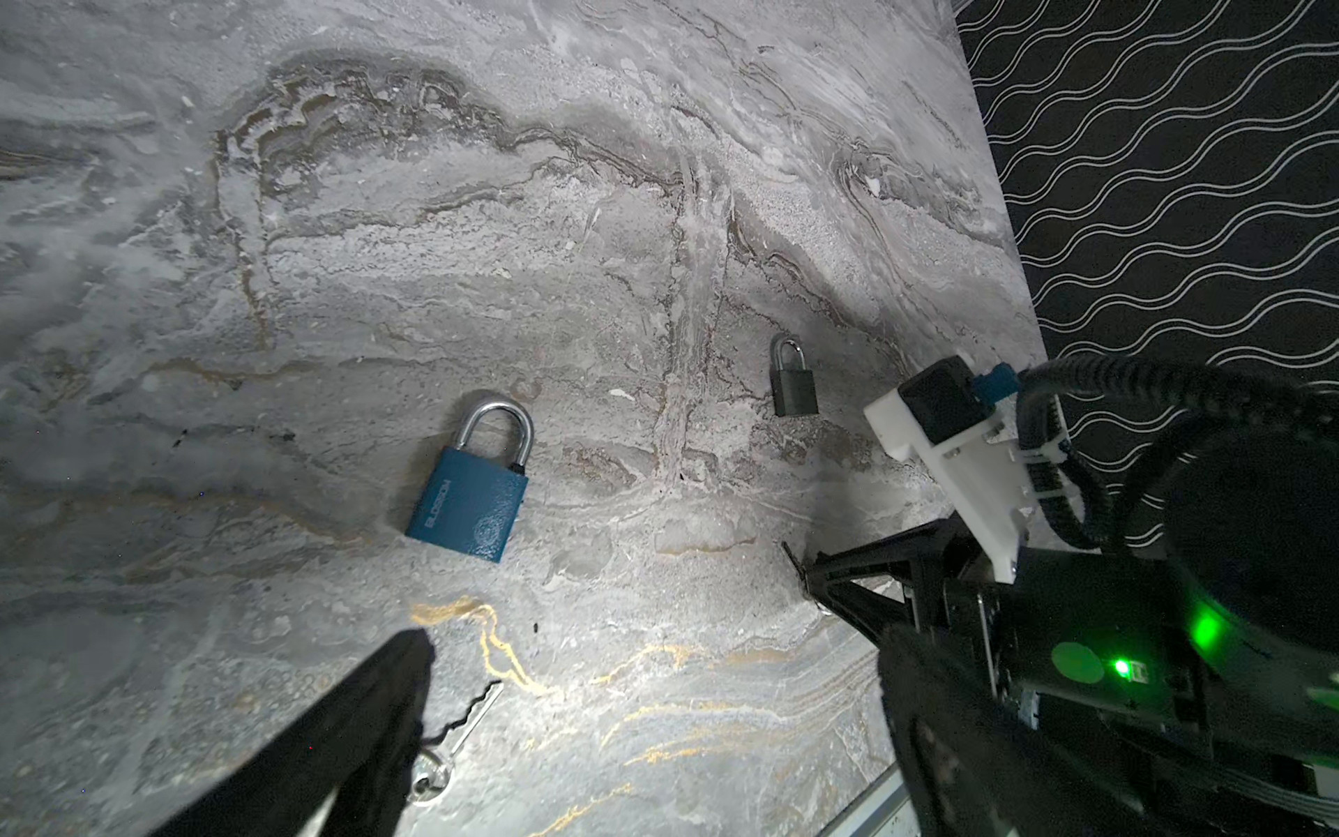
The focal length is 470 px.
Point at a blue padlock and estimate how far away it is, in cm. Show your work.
Pixel: (467, 510)
Opposite edges: (438, 459), (524, 491)
Apparent size = sqrt((524 - 438)**2 + (491 - 459)**2) = 92 px
Real size ~ 3.5 cm
Distance = focal length * real size / apparent size = 470 * 3.5 / 92 = 17.9 cm
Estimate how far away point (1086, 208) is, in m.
0.564
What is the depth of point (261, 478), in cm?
16.4
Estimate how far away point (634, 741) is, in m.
0.216
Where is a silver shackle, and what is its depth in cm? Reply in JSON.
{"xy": [495, 402], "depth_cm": 20.8}
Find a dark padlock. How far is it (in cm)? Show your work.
Pixel: (792, 381)
Opposite edges: (787, 334), (796, 414)
Apparent size = sqrt((796 - 787)**2 + (414 - 334)**2) = 81 px
Real size ~ 5.5 cm
Distance = focal length * real size / apparent size = 470 * 5.5 / 81 = 31.9 cm
